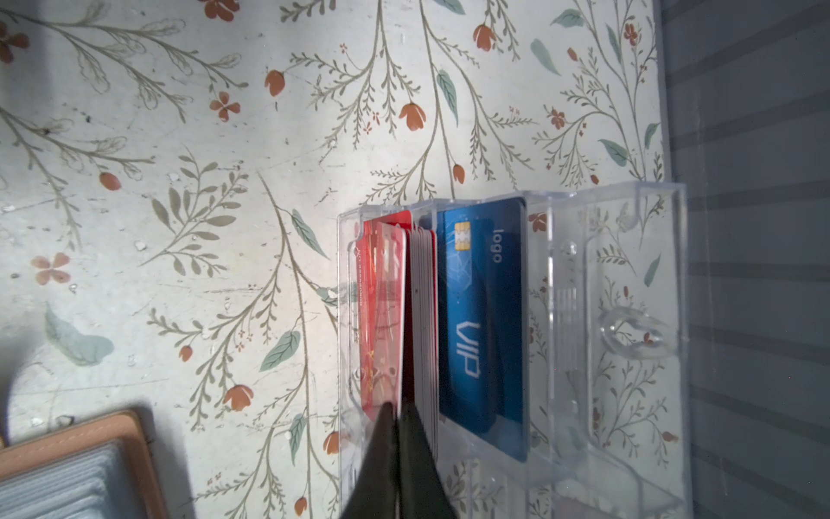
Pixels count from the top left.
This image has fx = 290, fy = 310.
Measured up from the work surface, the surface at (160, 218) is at 0.0 centimetres.
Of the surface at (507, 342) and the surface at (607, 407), the surface at (607, 407) is lower.
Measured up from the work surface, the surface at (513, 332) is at 7.5 centimetres.
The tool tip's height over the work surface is 6.8 centimetres.
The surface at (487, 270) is 6.4 centimetres above the work surface.
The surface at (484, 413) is 6.2 centimetres above the work surface.
